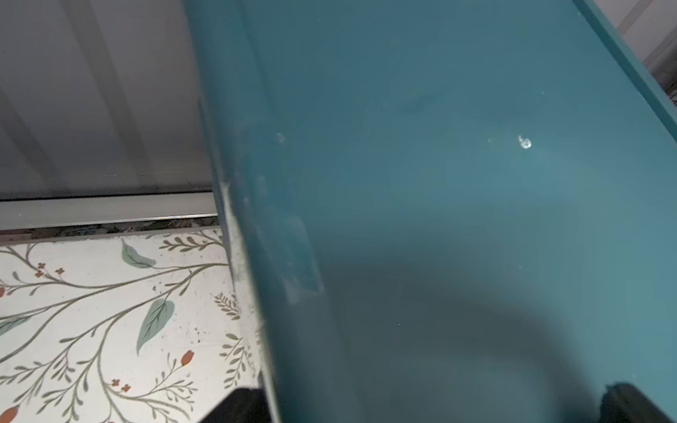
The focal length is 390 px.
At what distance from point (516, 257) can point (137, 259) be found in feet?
0.937

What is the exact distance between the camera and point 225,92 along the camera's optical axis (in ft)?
0.355

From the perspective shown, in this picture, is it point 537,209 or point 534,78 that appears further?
point 534,78

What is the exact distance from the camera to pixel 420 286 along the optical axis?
97 mm

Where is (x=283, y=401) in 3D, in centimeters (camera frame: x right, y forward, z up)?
(-0.9, 8.1, -3.3)

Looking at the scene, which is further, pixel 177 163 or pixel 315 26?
pixel 177 163

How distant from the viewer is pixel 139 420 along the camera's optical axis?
27.9cm

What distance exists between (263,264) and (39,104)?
0.838ft

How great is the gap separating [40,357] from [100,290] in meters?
0.043

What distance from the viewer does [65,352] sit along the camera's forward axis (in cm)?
29.1

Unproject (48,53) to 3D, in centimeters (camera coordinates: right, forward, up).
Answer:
(-15.0, 24.6, 8.1)

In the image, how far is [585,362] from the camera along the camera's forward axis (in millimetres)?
94

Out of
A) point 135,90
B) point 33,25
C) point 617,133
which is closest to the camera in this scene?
point 617,133

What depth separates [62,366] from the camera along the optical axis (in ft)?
0.945

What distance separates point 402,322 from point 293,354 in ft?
0.084

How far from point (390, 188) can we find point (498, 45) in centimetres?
8.2

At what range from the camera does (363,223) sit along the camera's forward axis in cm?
10.3

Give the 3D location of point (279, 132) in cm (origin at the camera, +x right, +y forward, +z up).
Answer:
(-1.4, 11.0, 2.0)

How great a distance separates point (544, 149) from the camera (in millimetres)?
124

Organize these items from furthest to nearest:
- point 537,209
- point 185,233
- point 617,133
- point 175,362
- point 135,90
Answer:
point 185,233 > point 175,362 > point 135,90 > point 617,133 > point 537,209

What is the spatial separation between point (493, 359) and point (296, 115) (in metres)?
0.079

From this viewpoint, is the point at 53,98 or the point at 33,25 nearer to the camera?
the point at 33,25

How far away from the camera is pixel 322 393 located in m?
0.079
